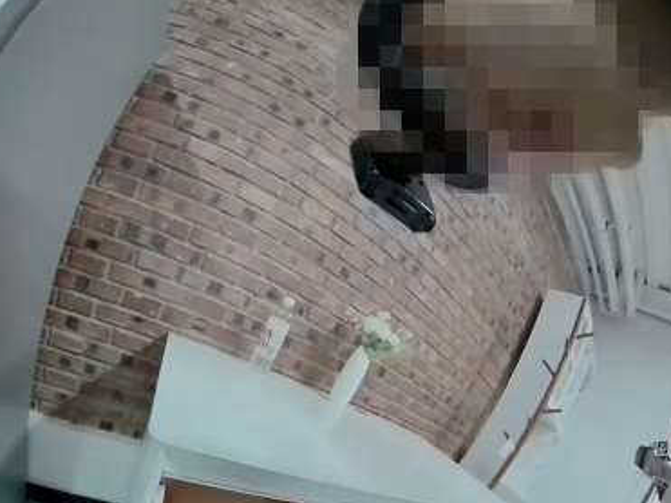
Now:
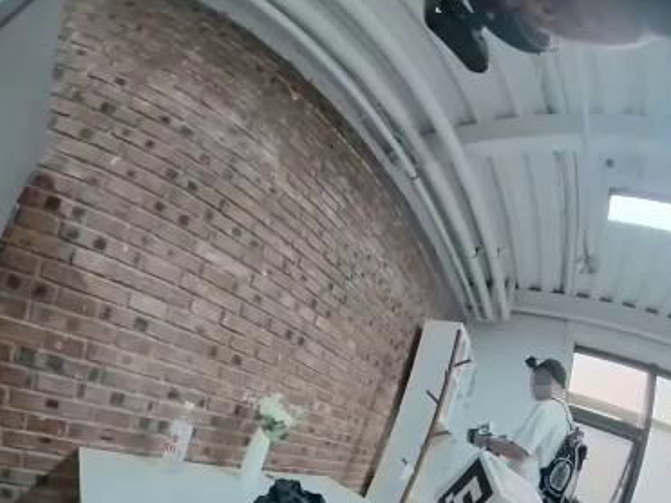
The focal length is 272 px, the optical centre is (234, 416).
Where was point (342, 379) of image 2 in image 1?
[454, 326]
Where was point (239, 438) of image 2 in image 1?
[334, 361]
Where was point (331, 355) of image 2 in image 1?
[446, 296]
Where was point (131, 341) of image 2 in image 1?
[236, 230]
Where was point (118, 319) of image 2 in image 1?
[226, 206]
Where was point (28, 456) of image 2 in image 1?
[117, 333]
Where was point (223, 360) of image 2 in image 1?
[330, 269]
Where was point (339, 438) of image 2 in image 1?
[439, 396]
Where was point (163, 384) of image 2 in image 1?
[264, 281]
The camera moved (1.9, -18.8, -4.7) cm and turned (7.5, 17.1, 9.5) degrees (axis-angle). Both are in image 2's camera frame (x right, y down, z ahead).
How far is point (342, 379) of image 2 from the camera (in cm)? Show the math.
Match in image 1: (454, 326)
Lens distortion: too large to triangulate
Estimated depth ≈ 132.1 cm
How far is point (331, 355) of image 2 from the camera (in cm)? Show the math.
Match in image 1: (446, 296)
Lens distortion: too large to triangulate
Estimated depth ≈ 123.2 cm
